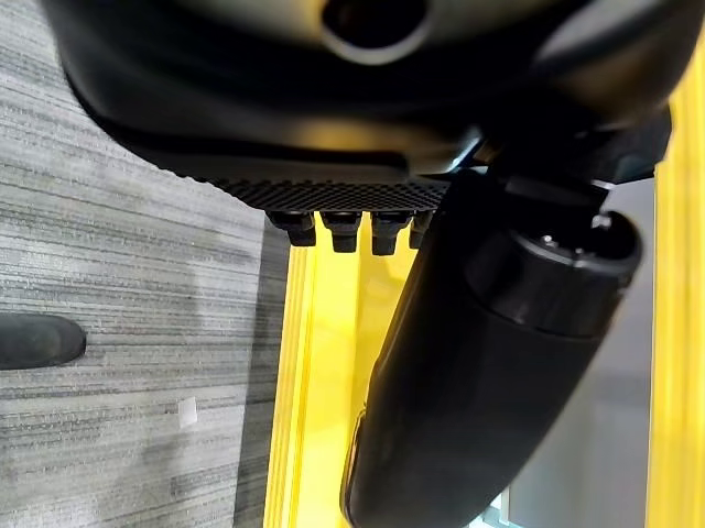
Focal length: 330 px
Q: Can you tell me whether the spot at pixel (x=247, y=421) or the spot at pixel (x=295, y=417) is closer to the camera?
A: Comparing the spot at pixel (x=247, y=421) with the spot at pixel (x=295, y=417), the nearer to the camera is the spot at pixel (x=295, y=417).
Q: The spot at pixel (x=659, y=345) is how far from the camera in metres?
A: The spot at pixel (x=659, y=345) lies at roughly 0.192 metres from the camera.
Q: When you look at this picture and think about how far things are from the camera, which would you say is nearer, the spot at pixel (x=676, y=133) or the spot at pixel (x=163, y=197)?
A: Checking the spot at pixel (x=676, y=133) against the spot at pixel (x=163, y=197), the one with less depth is the spot at pixel (x=676, y=133).
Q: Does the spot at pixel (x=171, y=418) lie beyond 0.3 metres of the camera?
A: Yes.
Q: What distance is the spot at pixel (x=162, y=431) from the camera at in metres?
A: The distance from the camera to the spot at pixel (x=162, y=431) is 0.493 metres.
